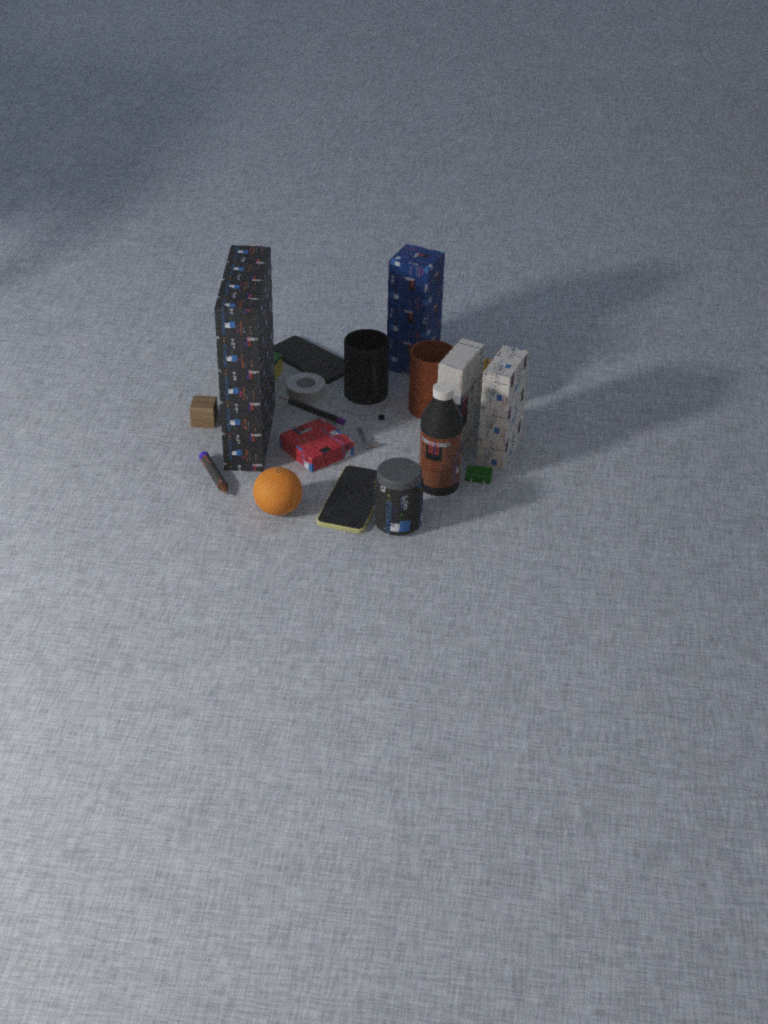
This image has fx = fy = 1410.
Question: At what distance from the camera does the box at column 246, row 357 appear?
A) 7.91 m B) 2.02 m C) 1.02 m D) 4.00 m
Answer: B)

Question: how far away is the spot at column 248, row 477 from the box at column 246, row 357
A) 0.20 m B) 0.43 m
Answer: A)

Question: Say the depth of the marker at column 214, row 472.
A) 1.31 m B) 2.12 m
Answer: B)

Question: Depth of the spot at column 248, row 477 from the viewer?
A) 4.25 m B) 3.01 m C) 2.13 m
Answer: C)

